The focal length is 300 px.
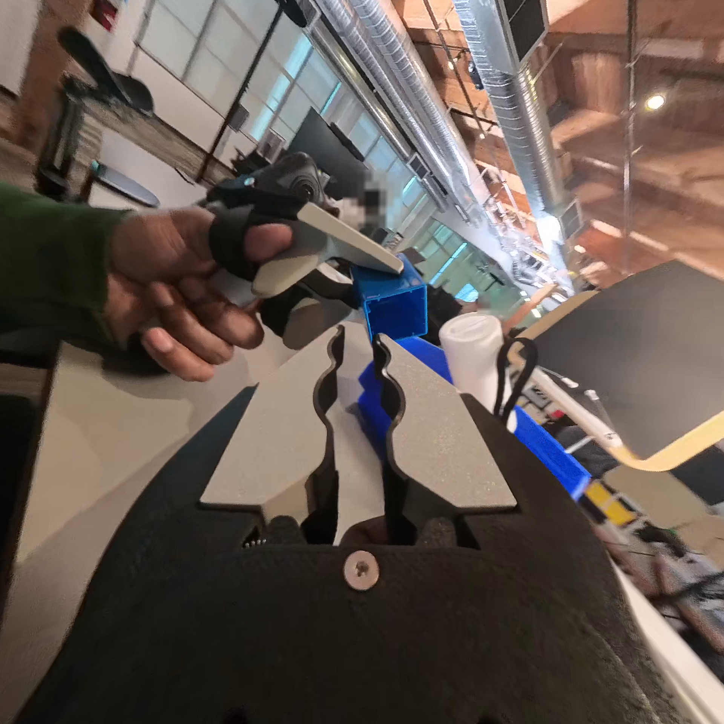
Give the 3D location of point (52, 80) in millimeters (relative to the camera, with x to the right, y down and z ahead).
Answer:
(-1863, -1699, 1831)

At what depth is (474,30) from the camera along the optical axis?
2.282 m

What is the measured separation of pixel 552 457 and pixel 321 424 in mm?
496

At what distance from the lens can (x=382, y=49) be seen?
398.7 centimetres

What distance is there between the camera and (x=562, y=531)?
6.1 cm

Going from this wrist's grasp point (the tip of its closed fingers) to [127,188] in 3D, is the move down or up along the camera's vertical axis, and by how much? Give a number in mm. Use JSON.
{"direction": "up", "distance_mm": 204}

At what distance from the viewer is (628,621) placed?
49 millimetres

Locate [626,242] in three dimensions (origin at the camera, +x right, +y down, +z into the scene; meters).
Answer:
(3.354, -1.511, 3.846)

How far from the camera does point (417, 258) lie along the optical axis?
3205 millimetres

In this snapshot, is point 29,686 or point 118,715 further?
point 29,686

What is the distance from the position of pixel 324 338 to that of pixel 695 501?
81.34 inches

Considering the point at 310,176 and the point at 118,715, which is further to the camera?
the point at 310,176

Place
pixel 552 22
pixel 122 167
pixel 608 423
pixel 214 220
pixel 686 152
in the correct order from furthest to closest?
pixel 686 152
pixel 552 22
pixel 608 423
pixel 122 167
pixel 214 220

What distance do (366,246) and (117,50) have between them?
6255 mm

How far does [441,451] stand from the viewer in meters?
0.076

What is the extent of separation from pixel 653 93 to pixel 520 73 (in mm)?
1293

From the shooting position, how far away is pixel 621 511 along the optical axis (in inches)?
60.13

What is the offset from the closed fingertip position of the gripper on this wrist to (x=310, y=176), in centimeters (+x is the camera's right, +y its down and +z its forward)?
(-4.1, -13.7, 9.8)

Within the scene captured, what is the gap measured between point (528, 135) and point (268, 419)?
3.963 metres

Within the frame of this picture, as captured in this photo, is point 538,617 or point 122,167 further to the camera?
point 122,167

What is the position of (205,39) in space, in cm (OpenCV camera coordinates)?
(-222.2, -458.5, 431.7)

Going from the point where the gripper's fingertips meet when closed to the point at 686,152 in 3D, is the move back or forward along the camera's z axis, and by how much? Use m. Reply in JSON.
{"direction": "forward", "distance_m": 2.585}

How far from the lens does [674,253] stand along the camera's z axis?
3580mm

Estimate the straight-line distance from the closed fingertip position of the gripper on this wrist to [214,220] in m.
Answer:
0.100

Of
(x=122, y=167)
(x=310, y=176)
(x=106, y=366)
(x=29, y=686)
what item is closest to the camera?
(x=29, y=686)

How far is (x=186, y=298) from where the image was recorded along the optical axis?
0.603 feet

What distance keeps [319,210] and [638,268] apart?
19.928 ft
